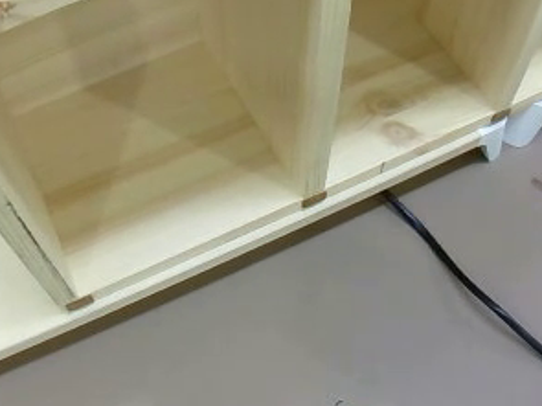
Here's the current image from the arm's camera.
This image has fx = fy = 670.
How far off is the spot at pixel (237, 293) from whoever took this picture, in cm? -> Close to 53.0 centimetres.
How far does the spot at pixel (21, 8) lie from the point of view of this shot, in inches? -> 9.4 inches from the camera.
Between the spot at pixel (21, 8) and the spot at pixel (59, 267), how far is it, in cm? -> Around 21.7 centimetres, point to point.
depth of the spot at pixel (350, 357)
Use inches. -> Roughly 20.0 inches.
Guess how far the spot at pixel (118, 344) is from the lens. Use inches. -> About 19.9 inches.
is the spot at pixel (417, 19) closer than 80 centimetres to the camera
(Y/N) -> Y.
